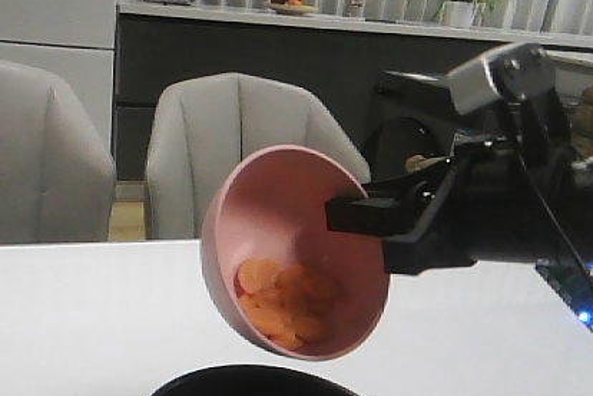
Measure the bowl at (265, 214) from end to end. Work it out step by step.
Physical size ≈ 13.4 cm
Opposite edges: (257, 151), (324, 360)
Apparent size = √((324 − 257)² + (360 − 151)²) = 219 px
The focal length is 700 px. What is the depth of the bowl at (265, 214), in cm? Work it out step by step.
Distance from the camera = focal length × physical size / apparent size = 700 × 13.4 / 219 = 42.8 cm
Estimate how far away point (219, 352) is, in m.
0.71
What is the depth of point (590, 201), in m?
0.36
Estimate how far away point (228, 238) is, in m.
0.45
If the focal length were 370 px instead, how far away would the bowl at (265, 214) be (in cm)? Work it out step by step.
Distance from the camera = focal length × physical size / apparent size = 370 × 13.4 / 219 = 22.6 cm
